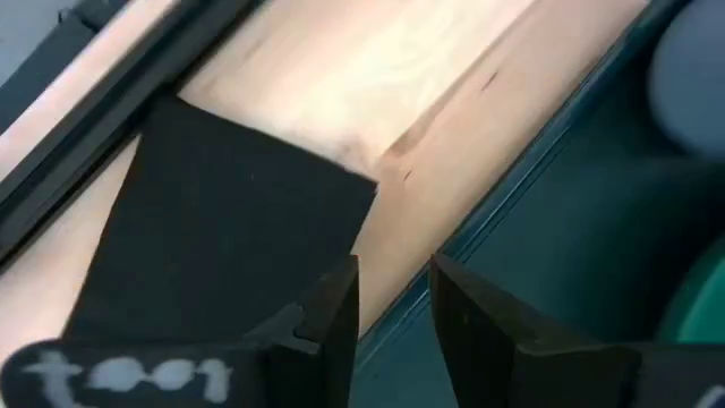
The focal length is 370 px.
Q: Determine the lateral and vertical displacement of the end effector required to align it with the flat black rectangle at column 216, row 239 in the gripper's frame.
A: 3.5 inches to the left, 1.0 inches down
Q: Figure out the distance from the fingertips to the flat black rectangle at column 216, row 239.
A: approximately 4.7 inches
